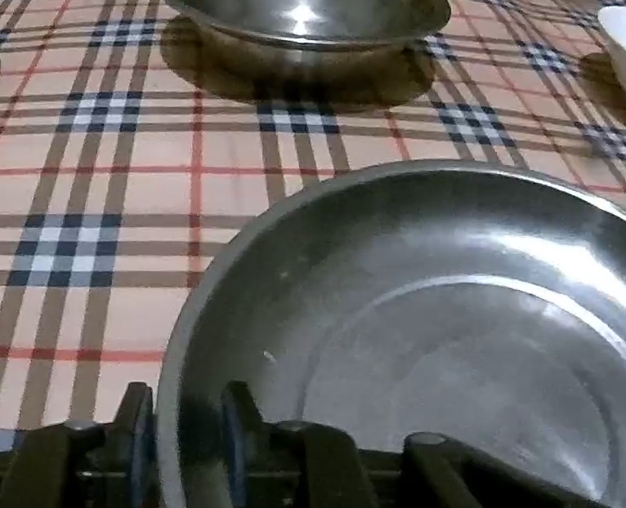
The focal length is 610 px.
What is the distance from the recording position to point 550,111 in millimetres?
356

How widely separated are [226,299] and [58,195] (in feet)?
0.35

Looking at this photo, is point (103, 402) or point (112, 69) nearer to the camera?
point (103, 402)

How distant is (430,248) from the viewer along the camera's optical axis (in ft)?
0.76

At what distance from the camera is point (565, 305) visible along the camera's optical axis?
22.6cm

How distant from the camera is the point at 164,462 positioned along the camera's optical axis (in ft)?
0.43

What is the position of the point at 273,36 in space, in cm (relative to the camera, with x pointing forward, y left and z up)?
(27.9, 1.6, 10.4)

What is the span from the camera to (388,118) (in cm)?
31.6

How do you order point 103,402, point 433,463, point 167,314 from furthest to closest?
point 167,314 → point 103,402 → point 433,463

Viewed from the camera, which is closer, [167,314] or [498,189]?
[167,314]

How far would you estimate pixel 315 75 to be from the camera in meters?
0.31

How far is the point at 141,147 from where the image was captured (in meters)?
0.27

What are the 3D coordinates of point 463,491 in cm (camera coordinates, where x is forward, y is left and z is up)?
(8.3, -2.3, -3.4)

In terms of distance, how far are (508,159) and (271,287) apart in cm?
16.8

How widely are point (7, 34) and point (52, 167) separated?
0.17 m

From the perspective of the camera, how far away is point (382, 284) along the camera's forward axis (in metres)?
0.22

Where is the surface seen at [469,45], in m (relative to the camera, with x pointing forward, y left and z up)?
(0.406, -0.115, 0.145)

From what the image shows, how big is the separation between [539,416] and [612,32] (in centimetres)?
31.4

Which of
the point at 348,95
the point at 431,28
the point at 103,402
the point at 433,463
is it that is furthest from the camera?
the point at 348,95

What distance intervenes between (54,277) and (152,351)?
0.169 feet

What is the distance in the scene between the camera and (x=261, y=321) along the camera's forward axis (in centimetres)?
19.3

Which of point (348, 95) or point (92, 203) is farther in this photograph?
point (348, 95)

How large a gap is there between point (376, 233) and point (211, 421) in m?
0.10
